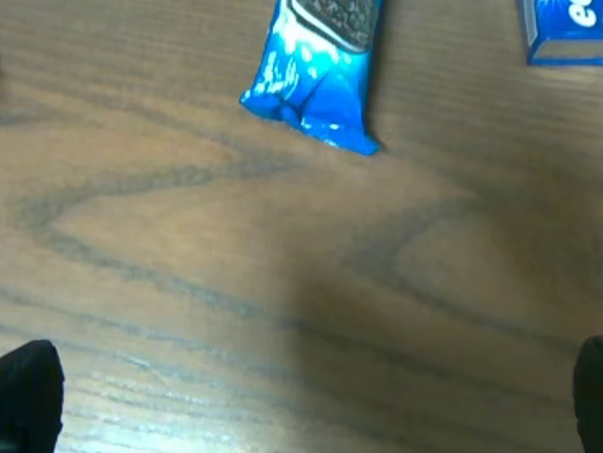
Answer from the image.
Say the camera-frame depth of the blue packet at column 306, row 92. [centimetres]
19.7

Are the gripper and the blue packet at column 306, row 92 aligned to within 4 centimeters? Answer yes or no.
yes

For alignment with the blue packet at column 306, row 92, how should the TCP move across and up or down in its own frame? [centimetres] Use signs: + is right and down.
-0.2, -2.1

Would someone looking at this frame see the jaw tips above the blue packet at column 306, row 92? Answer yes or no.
no

